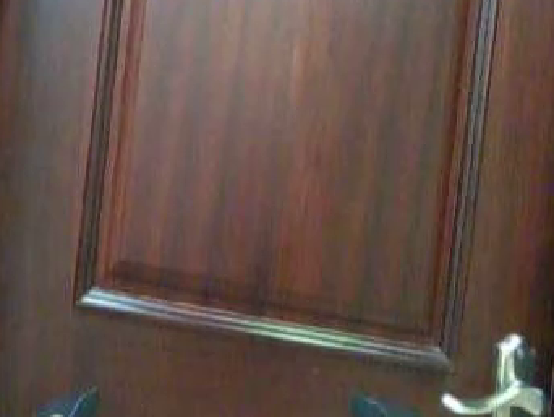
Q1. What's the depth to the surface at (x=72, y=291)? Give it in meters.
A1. around 0.562 m

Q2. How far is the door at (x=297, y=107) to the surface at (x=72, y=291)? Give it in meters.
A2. around 0.300 m

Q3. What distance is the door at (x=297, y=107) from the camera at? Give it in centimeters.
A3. around 61.1 cm

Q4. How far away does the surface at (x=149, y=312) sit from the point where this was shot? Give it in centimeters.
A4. around 57.7 cm

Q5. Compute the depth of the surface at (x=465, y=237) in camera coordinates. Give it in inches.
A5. around 25.2 in

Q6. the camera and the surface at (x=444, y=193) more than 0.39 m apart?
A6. yes

